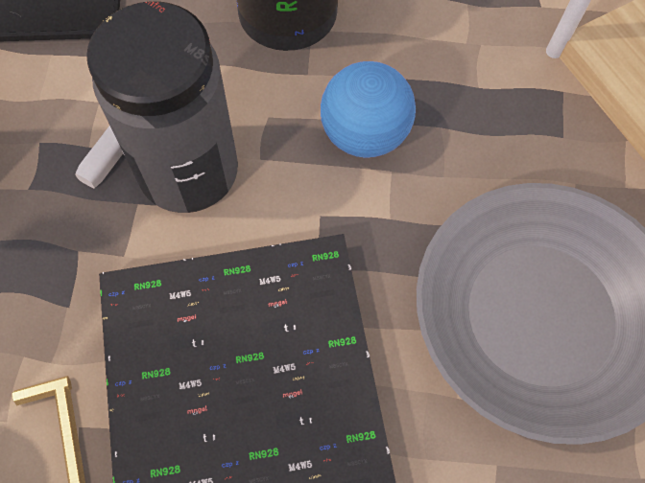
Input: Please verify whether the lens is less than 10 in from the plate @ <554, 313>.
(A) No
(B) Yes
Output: A
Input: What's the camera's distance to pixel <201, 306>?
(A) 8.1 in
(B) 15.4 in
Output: B
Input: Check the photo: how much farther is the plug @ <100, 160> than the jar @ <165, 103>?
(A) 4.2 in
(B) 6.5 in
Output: A
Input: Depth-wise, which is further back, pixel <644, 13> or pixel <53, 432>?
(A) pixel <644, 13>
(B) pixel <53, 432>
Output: A
